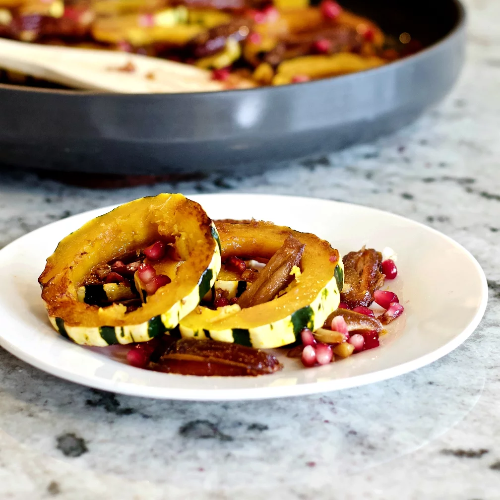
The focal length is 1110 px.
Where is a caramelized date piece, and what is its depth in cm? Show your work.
Pixel: (214, 359)
Edge pixels: (151, 363), (280, 363)
Span in the image = 280 - 151 = 129 px
Physical span ≈ 4.2 cm
Depth = focal length × physical span / span in the image = 1110 × 4.2 / 129 = 36.1 cm
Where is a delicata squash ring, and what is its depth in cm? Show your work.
Pixel: (118, 243)
Edge pixels: (49, 315), (214, 225)
Span in the image = √((214 - 49)² + (315 - 225)²) = 188 px
Physical span ≈ 6.6 cm
Depth = focal length × physical span / span in the image = 1110 × 6.6 / 188 = 39.0 cm
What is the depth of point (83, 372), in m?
0.357
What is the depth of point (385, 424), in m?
0.364
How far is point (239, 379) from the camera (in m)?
0.357
